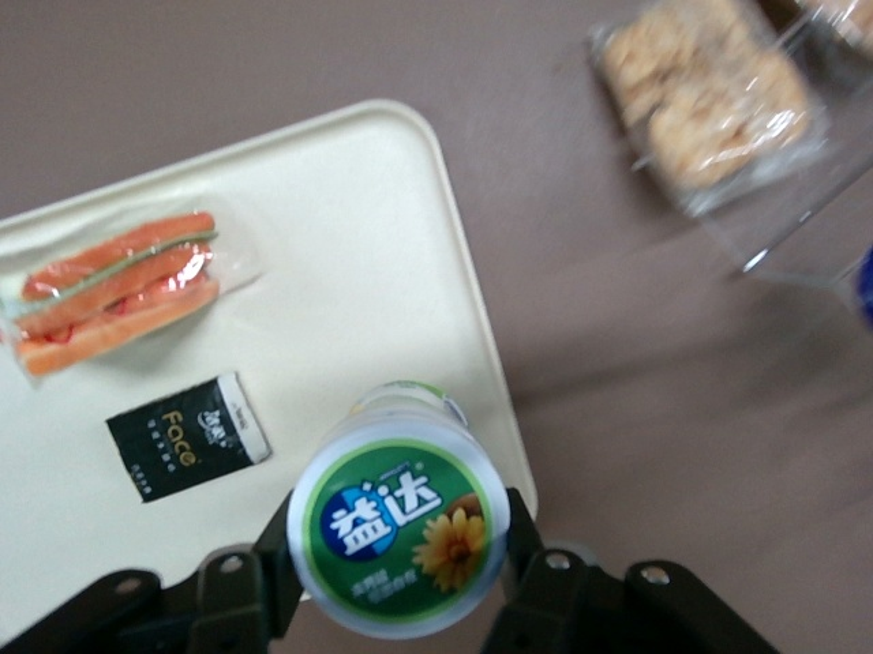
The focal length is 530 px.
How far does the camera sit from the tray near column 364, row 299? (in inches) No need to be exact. The depth is 12 in.
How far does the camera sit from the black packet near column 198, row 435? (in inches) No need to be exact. The depth is 11 in.
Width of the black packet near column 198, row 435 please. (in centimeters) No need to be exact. 5 cm, roughly.
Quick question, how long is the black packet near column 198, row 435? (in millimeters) close to 75 mm
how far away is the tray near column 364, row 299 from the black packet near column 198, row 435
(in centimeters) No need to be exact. Around 12 cm, point to point.
